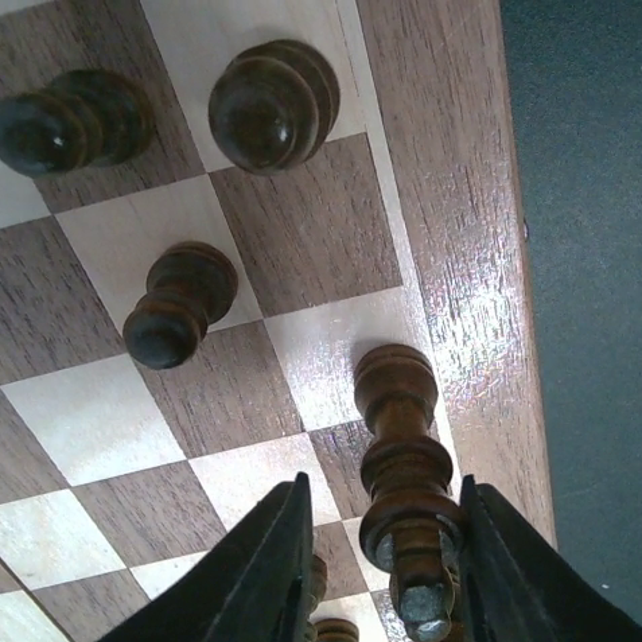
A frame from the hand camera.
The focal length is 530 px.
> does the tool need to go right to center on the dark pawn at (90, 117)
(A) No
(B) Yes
A
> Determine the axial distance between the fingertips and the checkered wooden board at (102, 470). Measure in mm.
24 mm.
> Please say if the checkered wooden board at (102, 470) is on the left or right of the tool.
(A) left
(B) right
A
